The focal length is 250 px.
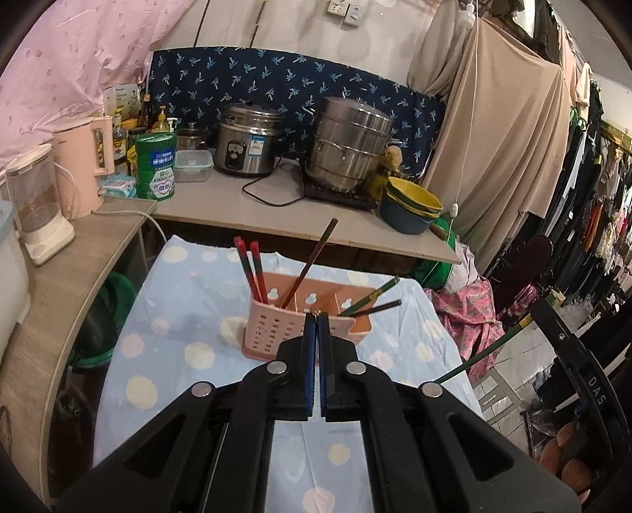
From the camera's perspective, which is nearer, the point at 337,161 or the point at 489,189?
the point at 337,161

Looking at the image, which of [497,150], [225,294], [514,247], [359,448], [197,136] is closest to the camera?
[359,448]

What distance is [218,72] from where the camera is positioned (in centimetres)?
79.0

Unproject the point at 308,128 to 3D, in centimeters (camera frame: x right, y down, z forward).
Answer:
(-3.6, -60.1, 104.1)

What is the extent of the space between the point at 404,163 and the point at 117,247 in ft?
3.86

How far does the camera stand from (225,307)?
0.43 m

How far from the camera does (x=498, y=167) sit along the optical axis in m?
0.99

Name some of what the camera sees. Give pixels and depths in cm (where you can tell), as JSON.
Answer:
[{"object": "tan curtain", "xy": [503, 128], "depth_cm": 85.8}, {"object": "long wooden counter", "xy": [252, 207], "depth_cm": 70.5}, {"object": "tiled floor", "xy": [515, 356]}, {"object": "pink utensil holder", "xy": [300, 317]}]

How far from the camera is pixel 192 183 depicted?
732 millimetres

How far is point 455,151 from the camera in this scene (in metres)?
0.98

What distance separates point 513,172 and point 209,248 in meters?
1.46

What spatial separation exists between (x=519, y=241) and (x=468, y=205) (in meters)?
0.38

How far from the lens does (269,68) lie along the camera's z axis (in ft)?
2.66

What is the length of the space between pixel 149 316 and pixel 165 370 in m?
0.11

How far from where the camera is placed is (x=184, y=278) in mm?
443

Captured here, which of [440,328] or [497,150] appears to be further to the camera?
[497,150]

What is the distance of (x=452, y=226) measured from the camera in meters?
1.32

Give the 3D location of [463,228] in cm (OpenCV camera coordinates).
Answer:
(89.8, -17.0, 128.6)
